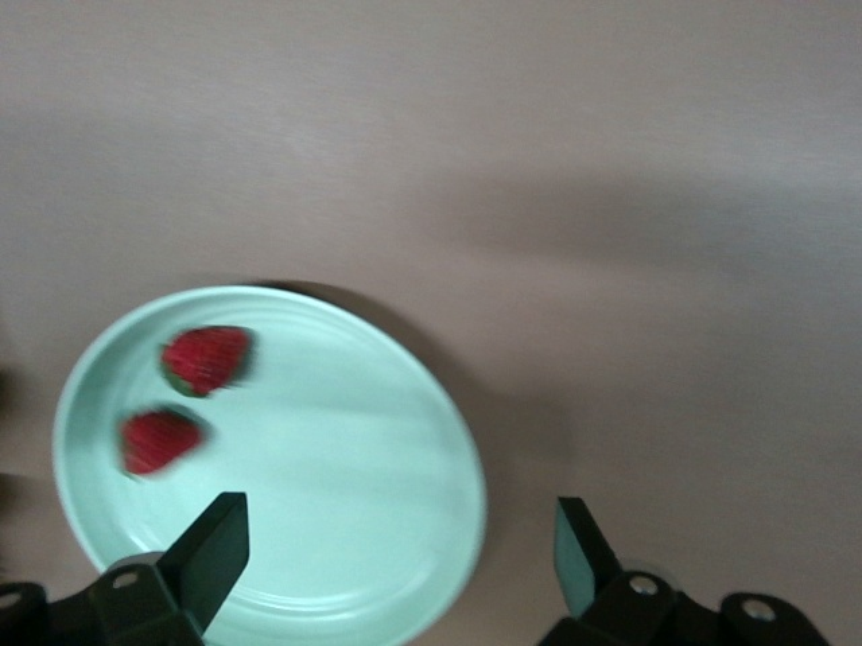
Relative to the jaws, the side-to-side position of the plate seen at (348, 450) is 3.1 cm to the left.
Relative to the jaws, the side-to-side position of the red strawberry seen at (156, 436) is 11.6 cm to the left.
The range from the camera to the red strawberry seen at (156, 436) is 23.6 cm.
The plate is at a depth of 24.9 cm.
